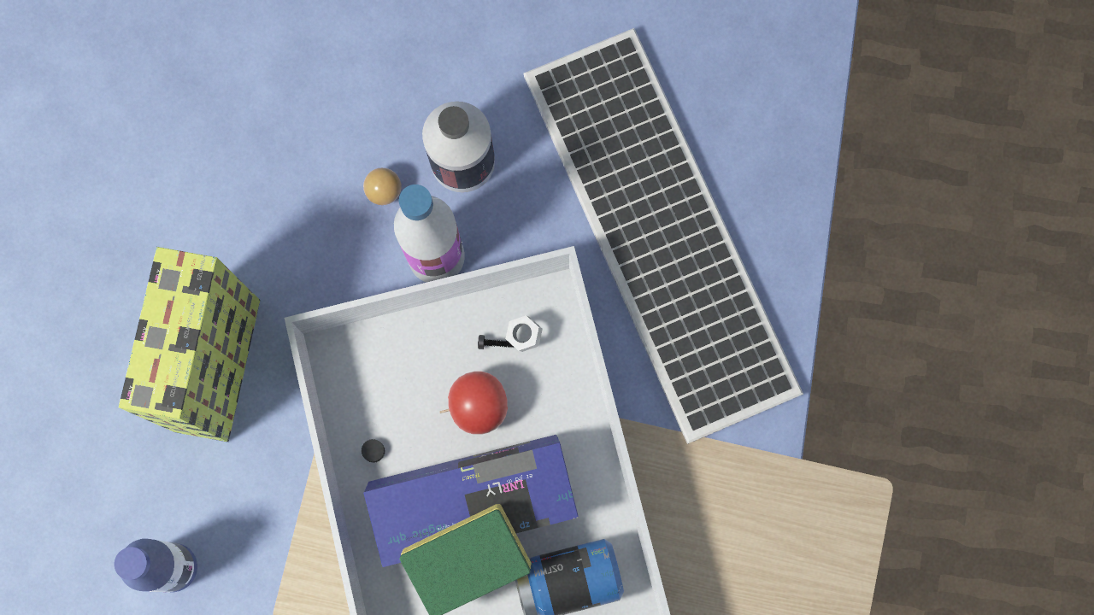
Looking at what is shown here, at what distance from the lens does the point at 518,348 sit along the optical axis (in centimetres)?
158.4

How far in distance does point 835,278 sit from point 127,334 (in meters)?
1.30

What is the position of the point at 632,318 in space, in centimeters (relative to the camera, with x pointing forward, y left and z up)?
(161.2, -8.9, -1.1)

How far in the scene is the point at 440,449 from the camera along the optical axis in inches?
62.77

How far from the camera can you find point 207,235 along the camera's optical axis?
164.5 centimetres

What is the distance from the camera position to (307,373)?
5.148 ft

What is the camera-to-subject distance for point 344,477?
1.59 m

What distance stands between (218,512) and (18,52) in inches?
21.80

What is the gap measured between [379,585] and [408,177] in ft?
1.42

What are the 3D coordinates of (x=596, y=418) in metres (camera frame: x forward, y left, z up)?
(1.598, -0.052, -0.115)

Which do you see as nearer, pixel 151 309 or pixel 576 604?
pixel 151 309

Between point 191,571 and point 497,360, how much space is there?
0.38 metres

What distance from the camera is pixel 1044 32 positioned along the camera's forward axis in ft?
8.61

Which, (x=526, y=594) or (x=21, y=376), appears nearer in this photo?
(x=526, y=594)

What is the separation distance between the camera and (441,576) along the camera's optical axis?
1.49m

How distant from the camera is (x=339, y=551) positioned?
1505mm
